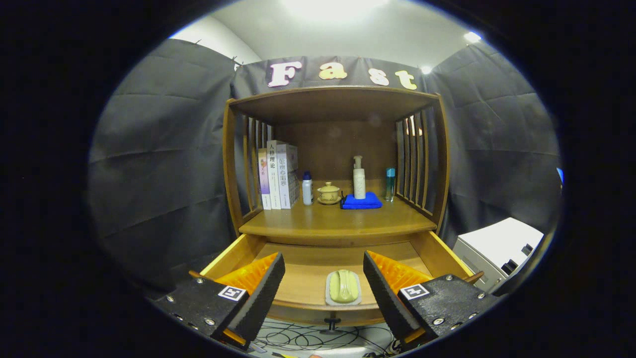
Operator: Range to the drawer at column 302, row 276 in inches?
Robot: 13 inches
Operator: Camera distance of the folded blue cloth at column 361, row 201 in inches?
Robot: 21 inches
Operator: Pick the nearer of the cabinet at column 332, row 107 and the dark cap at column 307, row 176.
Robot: the cabinet
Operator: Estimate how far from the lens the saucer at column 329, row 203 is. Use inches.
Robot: 23 inches
